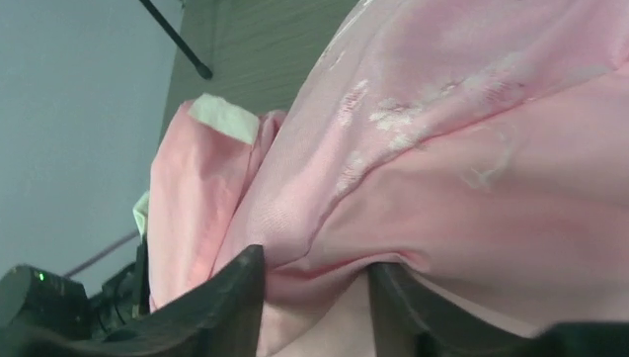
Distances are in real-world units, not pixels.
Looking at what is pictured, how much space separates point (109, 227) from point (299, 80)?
49.2 centimetres

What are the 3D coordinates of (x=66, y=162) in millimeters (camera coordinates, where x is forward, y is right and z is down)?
(757, -434, -27)

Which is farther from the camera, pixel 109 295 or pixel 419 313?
pixel 109 295

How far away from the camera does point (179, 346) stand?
0.205 feet

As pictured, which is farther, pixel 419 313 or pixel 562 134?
pixel 562 134

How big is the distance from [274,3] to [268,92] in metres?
0.141

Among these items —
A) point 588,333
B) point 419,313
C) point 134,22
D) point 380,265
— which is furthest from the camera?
point 134,22

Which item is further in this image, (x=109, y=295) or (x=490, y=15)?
(x=109, y=295)

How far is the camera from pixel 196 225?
239 mm

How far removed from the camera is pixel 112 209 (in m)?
0.810

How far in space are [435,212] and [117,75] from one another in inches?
32.43

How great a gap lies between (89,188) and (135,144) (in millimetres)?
120

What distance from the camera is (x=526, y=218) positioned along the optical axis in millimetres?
131

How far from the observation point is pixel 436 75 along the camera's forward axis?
0.146 meters

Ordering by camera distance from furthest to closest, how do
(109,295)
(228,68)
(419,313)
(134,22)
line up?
(134,22) > (228,68) > (109,295) > (419,313)

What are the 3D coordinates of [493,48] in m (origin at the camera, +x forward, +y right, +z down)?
(0.145, 0.060, -0.043)

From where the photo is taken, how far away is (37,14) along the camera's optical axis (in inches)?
28.64

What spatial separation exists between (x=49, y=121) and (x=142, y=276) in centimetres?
51.4

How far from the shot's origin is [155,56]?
87.2cm

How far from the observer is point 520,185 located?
5.19 inches

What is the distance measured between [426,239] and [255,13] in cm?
62.6

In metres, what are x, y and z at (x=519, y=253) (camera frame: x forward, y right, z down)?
(0.126, 0.062, 0.023)

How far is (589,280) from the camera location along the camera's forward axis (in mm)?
127
